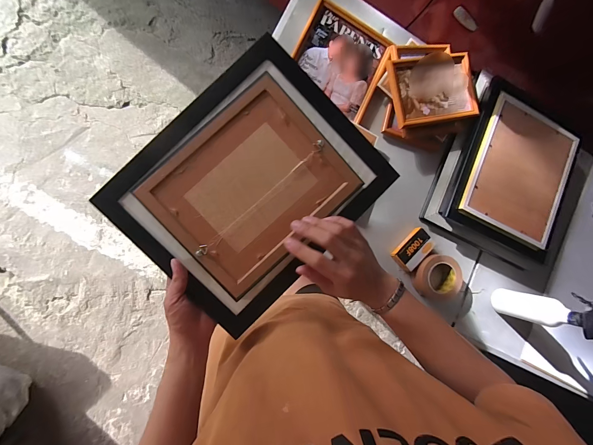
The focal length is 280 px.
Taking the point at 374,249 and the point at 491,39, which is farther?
the point at 491,39

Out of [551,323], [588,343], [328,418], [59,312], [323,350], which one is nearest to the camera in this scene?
[328,418]

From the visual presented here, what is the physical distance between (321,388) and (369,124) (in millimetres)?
659

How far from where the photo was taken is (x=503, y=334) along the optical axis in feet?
2.71

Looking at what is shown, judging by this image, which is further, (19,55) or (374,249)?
(19,55)

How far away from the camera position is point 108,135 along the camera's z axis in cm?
129.4

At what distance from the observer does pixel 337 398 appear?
0.28 meters

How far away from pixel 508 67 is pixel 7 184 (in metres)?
2.10

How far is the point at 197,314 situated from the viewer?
41.9 cm

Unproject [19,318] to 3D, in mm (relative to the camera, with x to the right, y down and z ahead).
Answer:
(-1173, 406, 1205)

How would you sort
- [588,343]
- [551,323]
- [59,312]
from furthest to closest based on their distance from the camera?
[59,312]
[588,343]
[551,323]

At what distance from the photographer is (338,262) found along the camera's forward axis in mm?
341

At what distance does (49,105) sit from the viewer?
1247mm

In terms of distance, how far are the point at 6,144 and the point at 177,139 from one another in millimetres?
1340

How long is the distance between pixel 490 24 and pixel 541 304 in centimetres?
100.8

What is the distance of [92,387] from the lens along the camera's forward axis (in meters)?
1.25

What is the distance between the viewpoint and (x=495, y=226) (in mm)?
720

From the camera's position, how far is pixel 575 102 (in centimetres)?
92.7

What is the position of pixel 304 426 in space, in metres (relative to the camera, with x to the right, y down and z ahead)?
(0.007, 0.188, 0.263)

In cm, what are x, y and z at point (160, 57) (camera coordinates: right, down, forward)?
(-63.4, -77.2, 133.0)

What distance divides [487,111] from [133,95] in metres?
1.41

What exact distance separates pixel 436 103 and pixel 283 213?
56.8cm

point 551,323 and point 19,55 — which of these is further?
point 19,55
